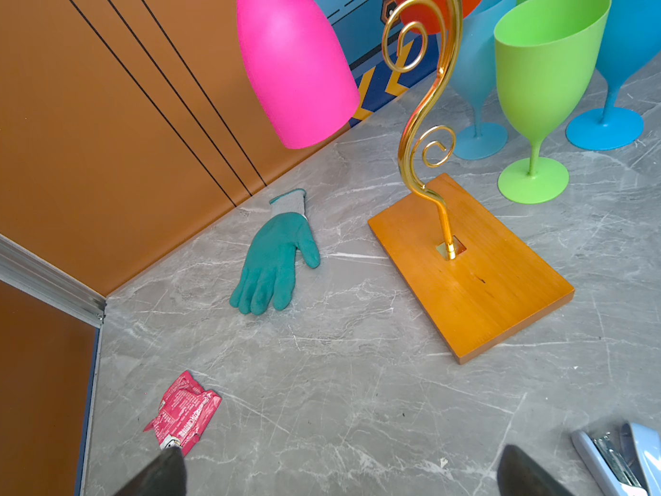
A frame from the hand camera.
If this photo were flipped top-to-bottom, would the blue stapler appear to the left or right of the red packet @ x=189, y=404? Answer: Right.
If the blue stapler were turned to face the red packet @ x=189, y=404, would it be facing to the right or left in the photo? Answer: Left.
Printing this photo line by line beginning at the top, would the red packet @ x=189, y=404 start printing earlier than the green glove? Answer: No.
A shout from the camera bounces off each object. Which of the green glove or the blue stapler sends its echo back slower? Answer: The green glove.
